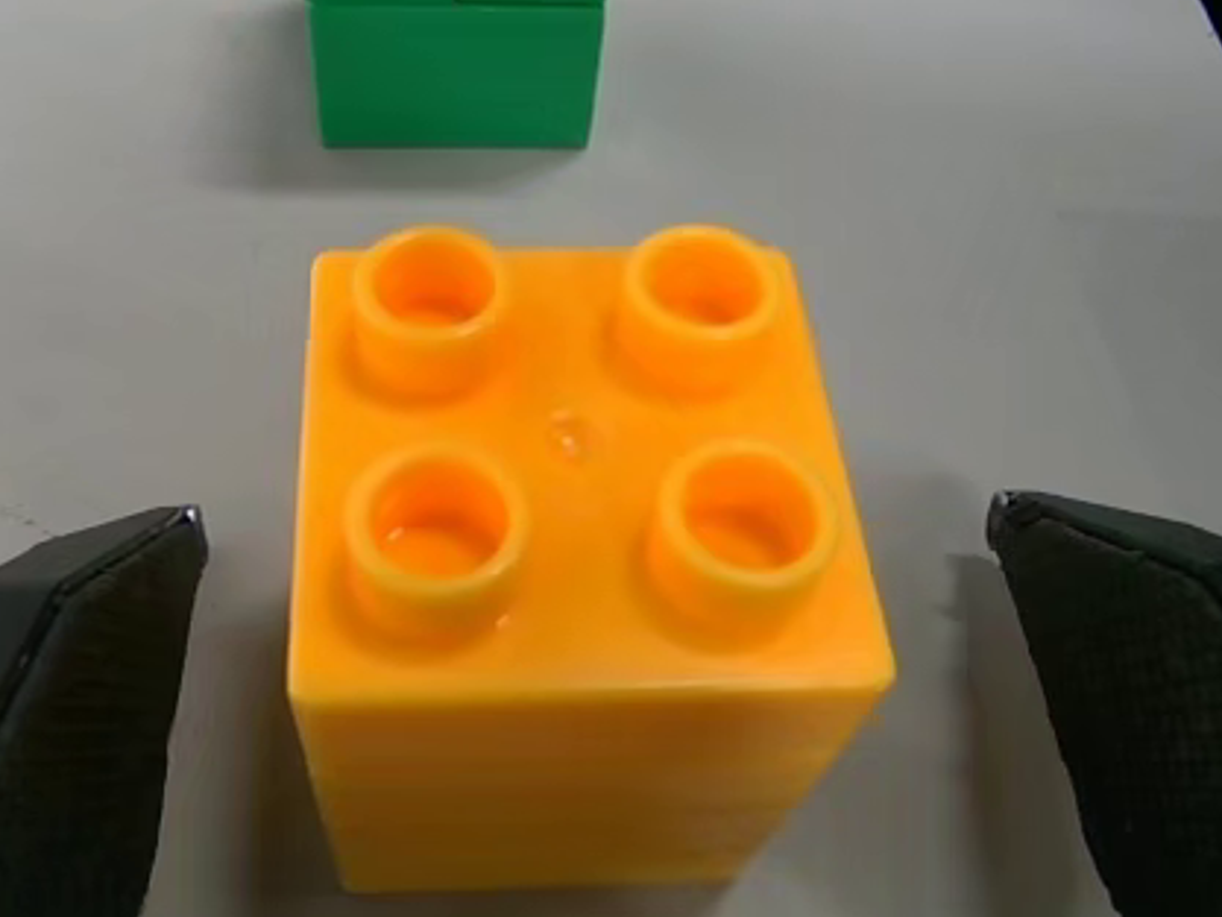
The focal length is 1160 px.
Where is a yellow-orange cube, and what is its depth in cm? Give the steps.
Location: (578, 558)
Edge pixels: (293, 564), (864, 547)
Span in pixels = sqrt((864 - 293)^2 + (564 - 547)^2) = 571 px
Physical span: about 3.4 cm
Depth = focal length * physical span / span in pixels = 1160 * 3.4 / 571 = 6.9 cm
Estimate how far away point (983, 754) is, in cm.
9.8
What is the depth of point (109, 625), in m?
0.078
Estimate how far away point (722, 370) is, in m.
0.074
